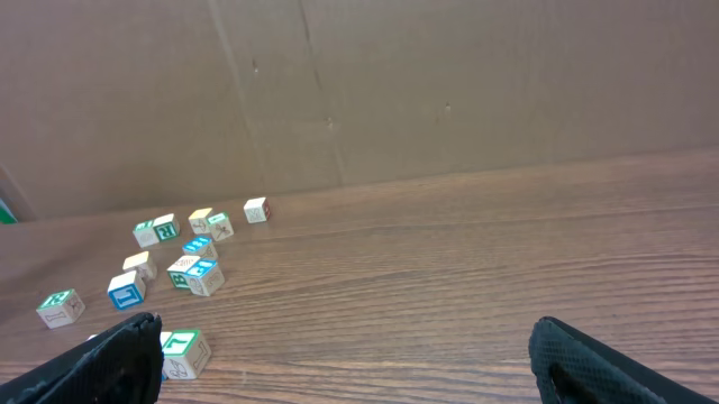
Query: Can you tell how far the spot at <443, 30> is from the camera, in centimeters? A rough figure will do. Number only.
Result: 52
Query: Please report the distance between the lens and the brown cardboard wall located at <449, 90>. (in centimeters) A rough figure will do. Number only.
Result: 55
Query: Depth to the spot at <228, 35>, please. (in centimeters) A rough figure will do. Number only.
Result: 57
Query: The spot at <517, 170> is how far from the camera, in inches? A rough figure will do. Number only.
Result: 23
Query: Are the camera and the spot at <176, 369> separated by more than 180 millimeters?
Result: yes
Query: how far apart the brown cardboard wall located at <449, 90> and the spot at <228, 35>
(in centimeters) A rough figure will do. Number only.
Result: 36
